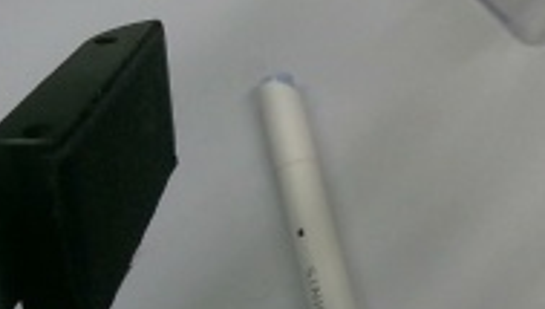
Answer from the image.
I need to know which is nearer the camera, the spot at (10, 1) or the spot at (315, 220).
spot at (315, 220)

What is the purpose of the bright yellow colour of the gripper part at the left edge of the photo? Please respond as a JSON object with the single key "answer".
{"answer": "The gripper part at the left edge is black, not bright yellow."}

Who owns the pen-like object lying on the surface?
The photo cannot show that.

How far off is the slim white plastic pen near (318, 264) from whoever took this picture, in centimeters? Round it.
18

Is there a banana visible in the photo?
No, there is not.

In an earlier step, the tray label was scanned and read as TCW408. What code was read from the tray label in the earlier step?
The tray label was read as TCW408.

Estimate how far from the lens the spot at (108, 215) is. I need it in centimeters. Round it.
9

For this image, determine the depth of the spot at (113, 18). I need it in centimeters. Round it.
21

